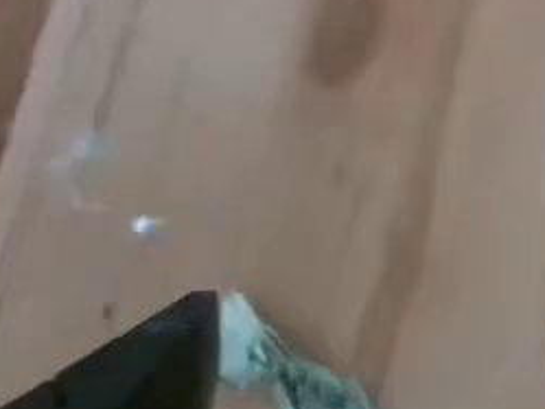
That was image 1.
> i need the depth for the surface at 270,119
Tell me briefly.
That's 16.8 centimetres.
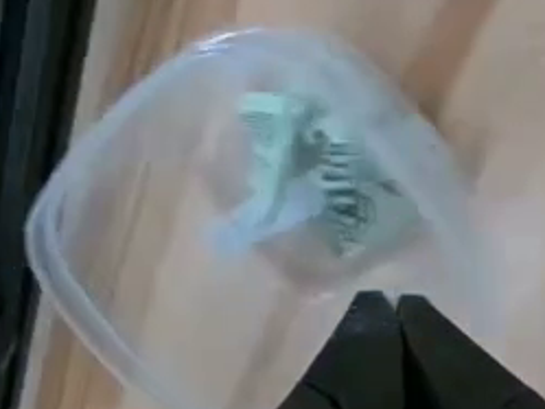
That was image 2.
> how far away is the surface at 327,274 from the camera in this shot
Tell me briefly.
About 19.7 centimetres from the camera.
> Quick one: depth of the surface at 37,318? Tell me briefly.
Maybe 24.4 centimetres.
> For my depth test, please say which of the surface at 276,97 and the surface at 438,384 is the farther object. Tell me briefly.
My answer is the surface at 276,97.
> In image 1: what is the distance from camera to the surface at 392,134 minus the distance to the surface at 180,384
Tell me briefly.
About 8.6 centimetres further away.
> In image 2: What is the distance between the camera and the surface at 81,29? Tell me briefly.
I'd estimate 19.3 centimetres.
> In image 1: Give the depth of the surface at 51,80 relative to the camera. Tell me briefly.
That's 16.0 centimetres.
